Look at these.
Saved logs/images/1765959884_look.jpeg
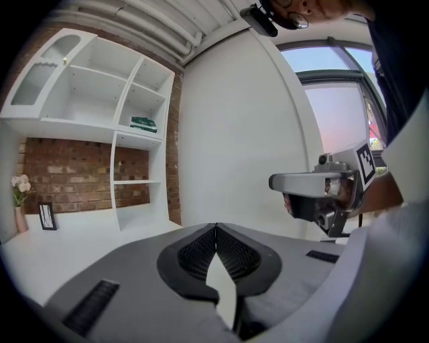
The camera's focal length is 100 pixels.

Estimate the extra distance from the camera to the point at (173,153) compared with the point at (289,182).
88.4 cm
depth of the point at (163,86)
67.4 cm
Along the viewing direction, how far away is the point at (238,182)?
66.1 cm
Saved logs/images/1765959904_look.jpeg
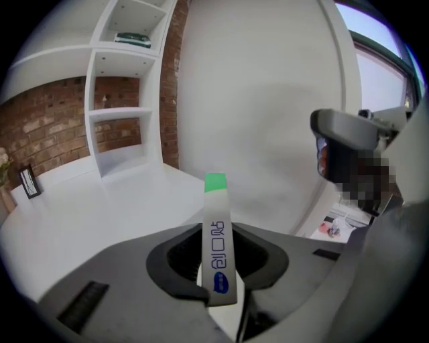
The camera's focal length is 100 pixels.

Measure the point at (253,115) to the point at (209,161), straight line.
41.6 cm
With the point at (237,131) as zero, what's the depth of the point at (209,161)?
18.5 cm
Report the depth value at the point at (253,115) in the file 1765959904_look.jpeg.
46.4 cm
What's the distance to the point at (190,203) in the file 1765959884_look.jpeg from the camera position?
91.5 cm
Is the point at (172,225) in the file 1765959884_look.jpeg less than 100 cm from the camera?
yes
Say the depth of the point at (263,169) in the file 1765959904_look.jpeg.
52.0 cm
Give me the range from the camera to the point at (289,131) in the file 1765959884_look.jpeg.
48.6 cm
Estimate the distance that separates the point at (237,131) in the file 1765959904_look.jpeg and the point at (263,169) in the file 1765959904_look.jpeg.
25.5 cm
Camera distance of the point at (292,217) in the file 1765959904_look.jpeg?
47.9 cm
